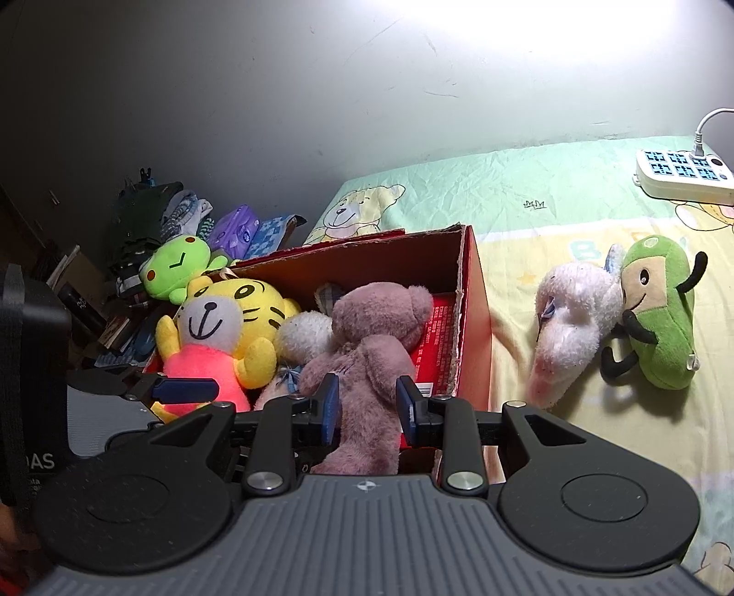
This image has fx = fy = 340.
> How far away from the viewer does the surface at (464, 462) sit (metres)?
I'd say 0.063 metres.
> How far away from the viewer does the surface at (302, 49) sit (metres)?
I'd say 0.507 metres.
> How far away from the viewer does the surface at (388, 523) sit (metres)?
I'd say 0.046 metres.
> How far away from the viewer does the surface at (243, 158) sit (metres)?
I'd say 0.737 metres.
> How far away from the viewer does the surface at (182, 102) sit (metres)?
I'd say 0.636 metres.
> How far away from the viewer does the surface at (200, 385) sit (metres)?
I'd say 0.221 metres.
